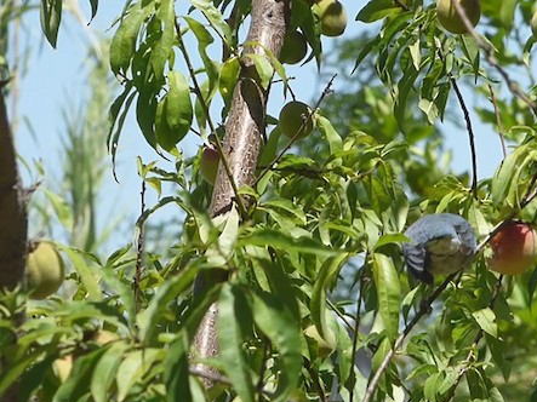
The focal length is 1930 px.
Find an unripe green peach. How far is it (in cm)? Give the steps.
Location: (44, 270)
Edge pixels: (41, 298), (46, 241)
Size in pixels = √((46 − 41)² + (298 − 241)²) = 57 px
Real size ≈ 5.0 cm
Depth = focal length × real size ÷ size in pixels = 1930 × 5.0 ÷ 57 = 169.3 cm
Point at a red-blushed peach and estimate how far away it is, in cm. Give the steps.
Location: (513, 248)
Edge pixels: (496, 271), (530, 227)
Size in pixels = √((530 − 496)² + (271 − 227)²) = 56 px
Real size ≈ 5.8 cm
Depth = focal length × real size ÷ size in pixels = 1930 × 5.8 ÷ 56 = 199.9 cm
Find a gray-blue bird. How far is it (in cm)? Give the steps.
Location: (438, 246)
Edge pixels: (407, 266), (469, 224)
Size in pixels = √((469 − 407)² + (266 − 224)²) = 75 px
Real size ≈ 7.4 cm
Depth = focal length × real size ÷ size in pixels = 1930 × 7.4 ÷ 75 = 190.4 cm
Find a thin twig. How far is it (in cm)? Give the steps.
Location: (211, 124)
Edge pixels: (175, 22), (243, 216)
Size in pixels = √((243 − 175)² + (216 − 22)²) = 206 px
Real size ≈ 19.8 cm
Depth = focal length × real size ÷ size in pixels = 1930 × 19.8 ÷ 206 = 185.5 cm
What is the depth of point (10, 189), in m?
1.55
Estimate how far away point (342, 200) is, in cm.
203.5
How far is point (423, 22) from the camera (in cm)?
216.2
